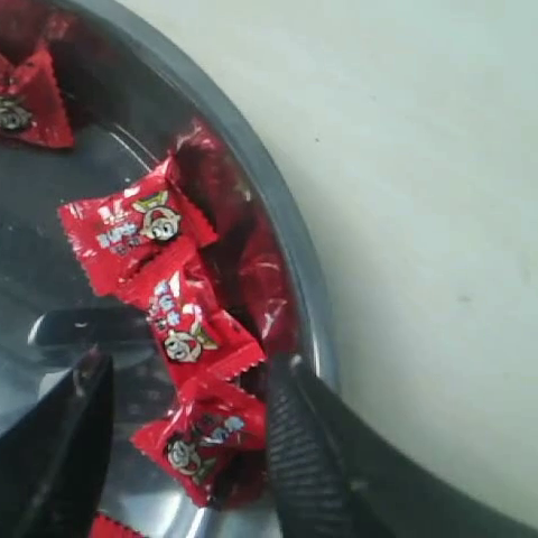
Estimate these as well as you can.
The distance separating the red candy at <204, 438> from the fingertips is 0.035 m.
